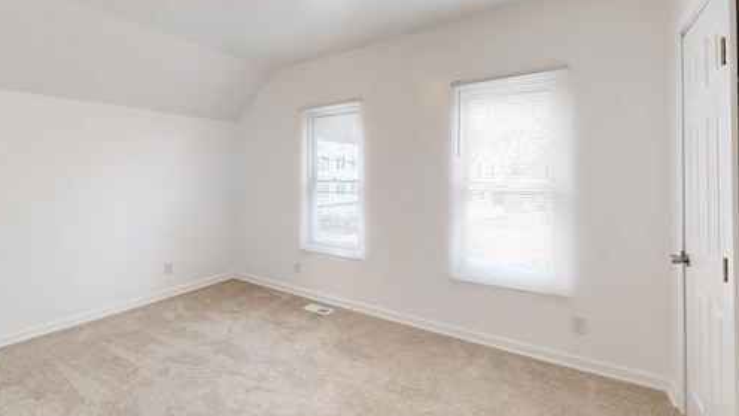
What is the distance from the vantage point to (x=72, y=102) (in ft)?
10.3

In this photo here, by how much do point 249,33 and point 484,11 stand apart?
200 cm

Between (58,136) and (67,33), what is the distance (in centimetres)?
95

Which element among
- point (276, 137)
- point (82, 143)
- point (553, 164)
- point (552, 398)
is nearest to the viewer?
point (552, 398)

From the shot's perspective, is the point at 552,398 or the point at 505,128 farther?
the point at 505,128

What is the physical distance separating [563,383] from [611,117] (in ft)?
5.86

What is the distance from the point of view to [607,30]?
8.35 ft

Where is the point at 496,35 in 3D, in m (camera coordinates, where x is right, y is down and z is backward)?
(0.98, -1.35, -2.91)

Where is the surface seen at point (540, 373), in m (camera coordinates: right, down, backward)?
(1.16, 1.14, -2.60)

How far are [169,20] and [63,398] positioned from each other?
2815mm

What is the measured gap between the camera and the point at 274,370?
2.52m

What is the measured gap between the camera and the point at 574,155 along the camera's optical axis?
2651mm

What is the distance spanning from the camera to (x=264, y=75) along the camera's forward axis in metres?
4.23

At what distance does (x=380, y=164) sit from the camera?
3501 mm

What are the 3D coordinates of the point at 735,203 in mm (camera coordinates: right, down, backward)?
(1328, -17, -1438)

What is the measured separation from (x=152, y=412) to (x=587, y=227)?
9.89 feet

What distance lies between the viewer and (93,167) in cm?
331

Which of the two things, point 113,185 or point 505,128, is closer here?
point 505,128

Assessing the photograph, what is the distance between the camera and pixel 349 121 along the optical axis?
12.6ft

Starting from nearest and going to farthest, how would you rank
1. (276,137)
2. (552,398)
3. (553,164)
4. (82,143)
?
(552,398), (553,164), (82,143), (276,137)

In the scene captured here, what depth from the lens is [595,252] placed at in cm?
262

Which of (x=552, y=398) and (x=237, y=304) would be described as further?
(x=237, y=304)

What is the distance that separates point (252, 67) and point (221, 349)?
9.84 ft
